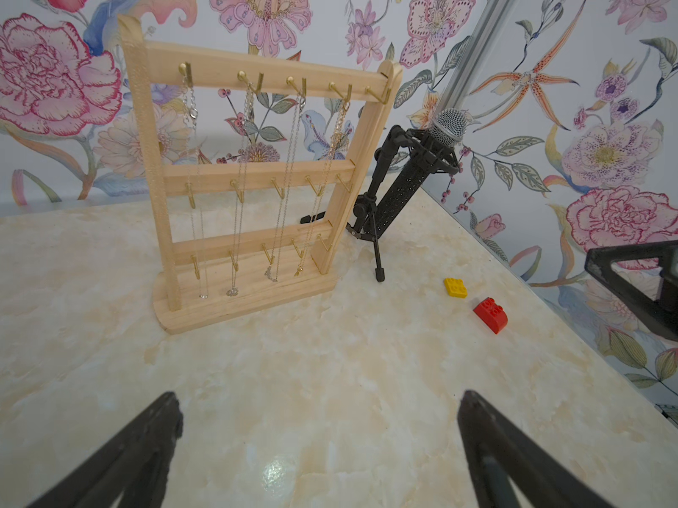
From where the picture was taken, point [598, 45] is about 50.6 cm away.
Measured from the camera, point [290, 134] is 54.9 cm away.
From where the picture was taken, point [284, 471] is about 27.8 cm away.
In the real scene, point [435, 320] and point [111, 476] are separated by 45.1 cm, point to point.
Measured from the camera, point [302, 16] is 42.2 cm away.
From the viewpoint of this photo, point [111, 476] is 6.3 cm away.
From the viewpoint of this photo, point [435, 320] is 46.3 cm away.
